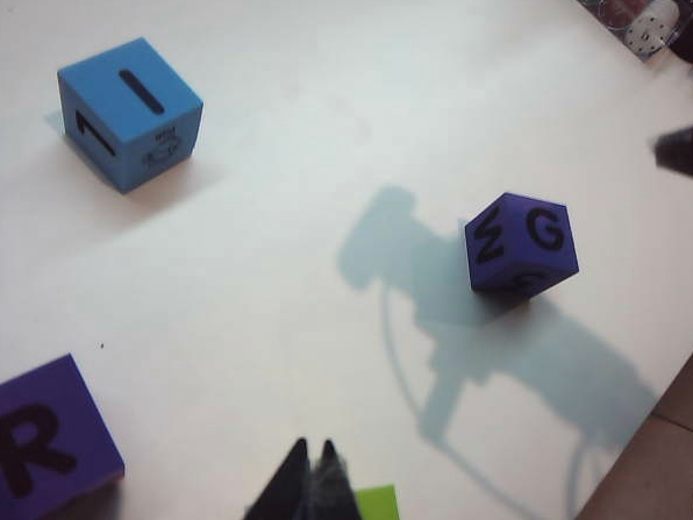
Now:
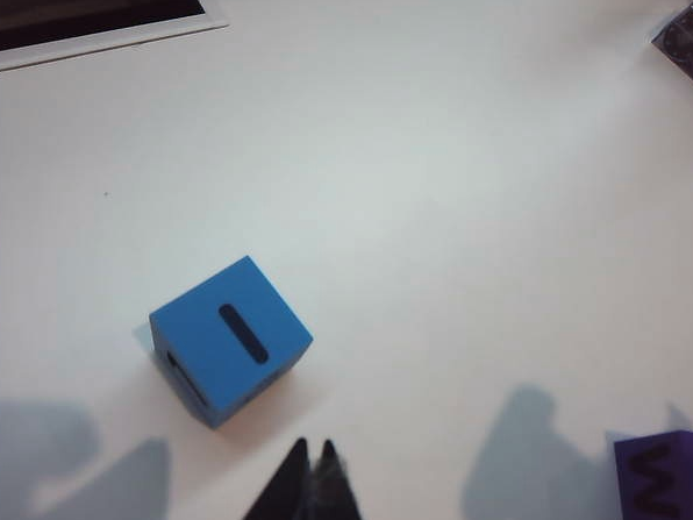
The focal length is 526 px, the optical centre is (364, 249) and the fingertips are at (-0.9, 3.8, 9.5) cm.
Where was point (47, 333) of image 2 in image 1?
out of view
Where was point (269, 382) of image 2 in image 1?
[167, 136]
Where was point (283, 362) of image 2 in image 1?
[178, 116]
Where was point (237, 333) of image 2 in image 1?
[136, 91]
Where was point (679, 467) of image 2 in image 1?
[504, 218]
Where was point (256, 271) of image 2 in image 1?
[151, 49]
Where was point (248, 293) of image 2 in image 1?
[144, 64]
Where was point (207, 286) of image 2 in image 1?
[107, 56]
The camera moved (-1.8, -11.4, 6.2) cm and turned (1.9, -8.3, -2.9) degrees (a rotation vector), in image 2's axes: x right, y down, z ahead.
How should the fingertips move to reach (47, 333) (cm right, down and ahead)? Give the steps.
Match in image 1: out of view, so can't triangulate
Depth ≈ 25.4 cm
Right of the camera = (x - centre x) × depth / focal length = (47 - 364) × 25.4 / 526 = -15.3 cm
Down from the camera = (y - centre y) × depth / focal length = (333 - 249) × 25.4 / 526 = 4.1 cm
Offset = (right, down, depth) - fingertips = (-15.3, 4.1, 25.4) - (-0.9, 3.8, 9.5) = (-14.4, 0.3, 15.9) cm
If I closed now, would that point be between the fingertips? no
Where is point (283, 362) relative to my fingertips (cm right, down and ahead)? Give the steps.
Match in image 1: (178, 116)
Lens distortion: small
Corrected for the turn = (178, 116) rotated by (-1.9, 8.3, 2.9) degrees = (267, 132)
Shift in y = 132 - 362 = -230 px
Pixels from centre = 132 - 249 = -117 px
Depth = (focal length × move down - pixels from centre × move ahead) / shift = (526 × (-11.4) - (-117) × 6.2) / (-230) = (-5996.4 - (-725.4)) / (-230) = -5271 / (-230) = 22.9 cm
Right of the camera = (x - centre x) × depth / focal length = (283 - 364) × 22.9 / 526 = -3.5 cm
Down from the camera = (y - centre y) × depth / focal length = (362 - 249) × 22.9 / 526 = 4.9 cm
Offset = (right, down, depth) - fingertips = (-3.5, 4.9, 22.9) - (-0.9, 3.8, 9.5) = (-2.6, 1.1, 13.4) cm
If I closed now, would that point be between the fingertips? no
